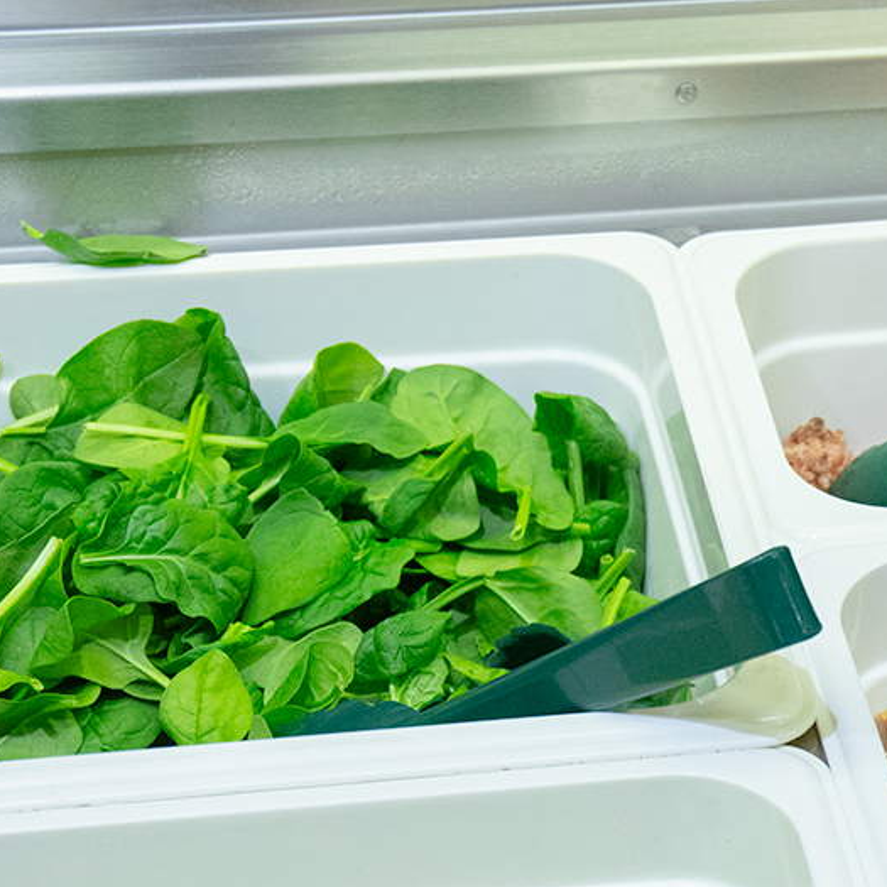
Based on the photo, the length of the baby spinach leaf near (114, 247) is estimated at 6.0 cm.
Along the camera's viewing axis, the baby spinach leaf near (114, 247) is 93.9 cm out.
